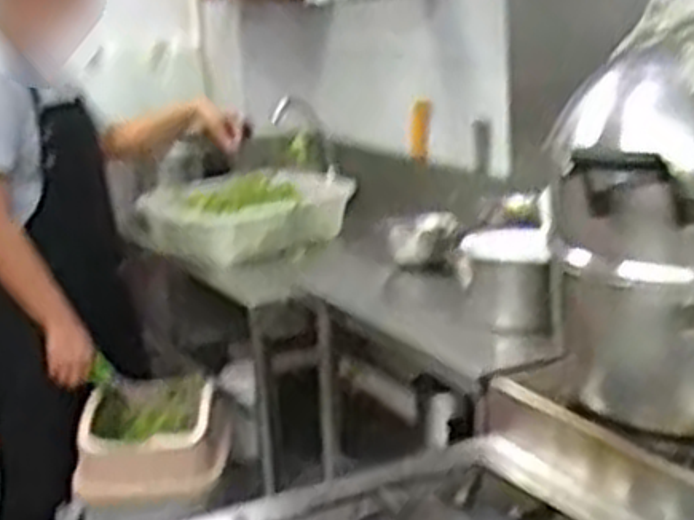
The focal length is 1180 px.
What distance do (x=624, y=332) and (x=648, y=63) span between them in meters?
0.310

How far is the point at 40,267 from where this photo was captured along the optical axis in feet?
7.879

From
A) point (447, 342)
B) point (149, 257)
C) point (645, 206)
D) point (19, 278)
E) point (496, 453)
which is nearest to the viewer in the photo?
point (645, 206)

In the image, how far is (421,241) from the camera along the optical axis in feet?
7.338

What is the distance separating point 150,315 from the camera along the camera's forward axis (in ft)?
8.686

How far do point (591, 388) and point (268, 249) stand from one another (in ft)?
3.918

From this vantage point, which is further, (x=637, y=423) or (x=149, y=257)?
(x=149, y=257)

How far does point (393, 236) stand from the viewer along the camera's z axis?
2252mm

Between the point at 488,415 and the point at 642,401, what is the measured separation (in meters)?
0.312

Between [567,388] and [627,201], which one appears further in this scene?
[567,388]

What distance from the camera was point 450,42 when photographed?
260.8 centimetres

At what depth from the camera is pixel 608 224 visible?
4.376 ft

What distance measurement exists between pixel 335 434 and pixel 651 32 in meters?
1.131

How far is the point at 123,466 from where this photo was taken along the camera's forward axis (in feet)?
7.315

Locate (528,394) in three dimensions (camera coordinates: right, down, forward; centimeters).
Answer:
(24.7, 18.3, 158.7)

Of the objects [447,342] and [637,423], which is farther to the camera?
[447,342]

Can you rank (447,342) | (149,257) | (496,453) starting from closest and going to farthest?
(496,453) < (447,342) < (149,257)

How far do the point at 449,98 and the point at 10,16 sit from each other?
97.8 centimetres

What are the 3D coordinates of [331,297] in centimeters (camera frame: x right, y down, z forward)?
(-3.1, 7.3, 229.1)

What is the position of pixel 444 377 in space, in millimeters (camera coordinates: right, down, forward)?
(184, 221, 2215)

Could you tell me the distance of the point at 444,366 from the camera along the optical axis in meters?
2.192

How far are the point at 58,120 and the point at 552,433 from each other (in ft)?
3.882

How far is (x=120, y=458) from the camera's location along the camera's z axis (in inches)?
87.17
